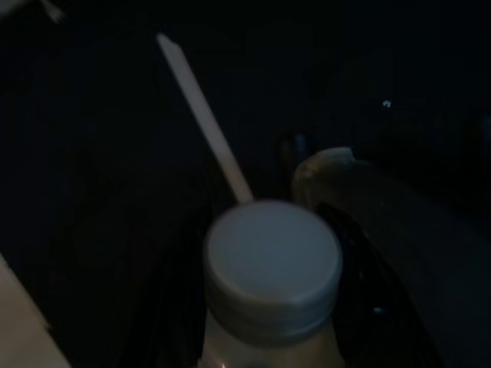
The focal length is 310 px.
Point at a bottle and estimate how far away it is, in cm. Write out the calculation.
Location: (273, 258)
Endpoints: (205, 284), (337, 284)
Size in pixels = 337 - 205 = 132 px
Actual size ≈ 3.0 cm
Distance from the camera = focal length · actual size / size in pixels = 310 · 3.0 / 132 = 7.0 cm
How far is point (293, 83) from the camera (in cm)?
56.9
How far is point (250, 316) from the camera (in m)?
0.067
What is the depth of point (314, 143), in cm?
58.1
